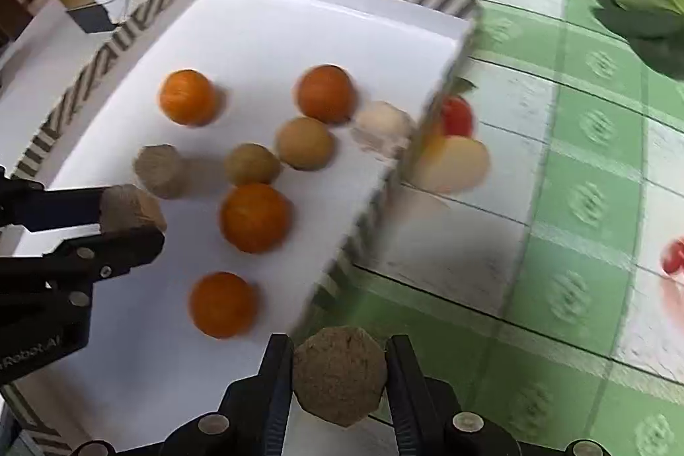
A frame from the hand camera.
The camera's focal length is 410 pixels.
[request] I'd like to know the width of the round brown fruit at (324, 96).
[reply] 3.1 centimetres
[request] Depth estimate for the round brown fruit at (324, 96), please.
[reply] 19.0 centimetres
